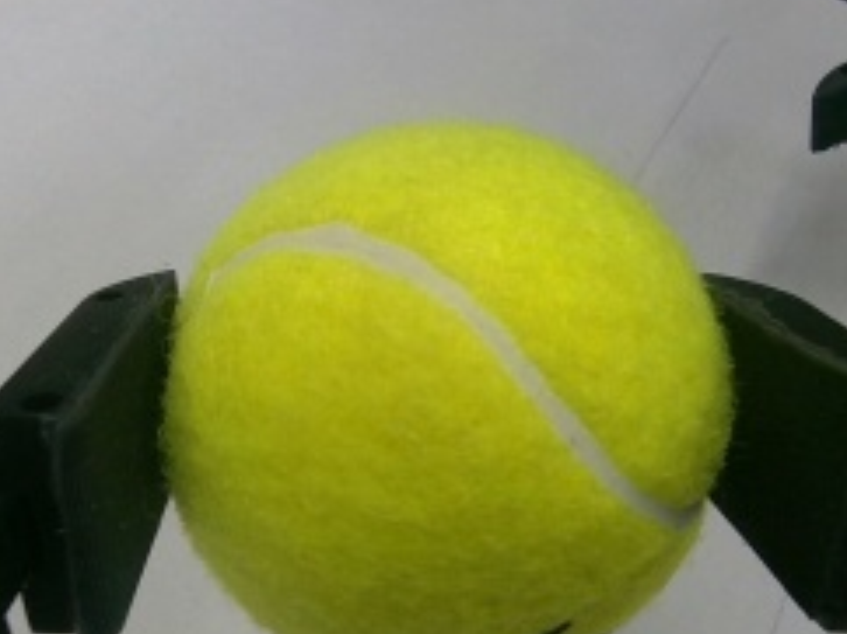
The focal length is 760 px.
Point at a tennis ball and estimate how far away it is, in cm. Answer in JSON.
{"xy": [449, 390], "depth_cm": 7.6}
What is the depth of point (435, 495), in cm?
7.7
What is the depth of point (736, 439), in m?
0.099
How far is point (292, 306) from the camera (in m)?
0.081
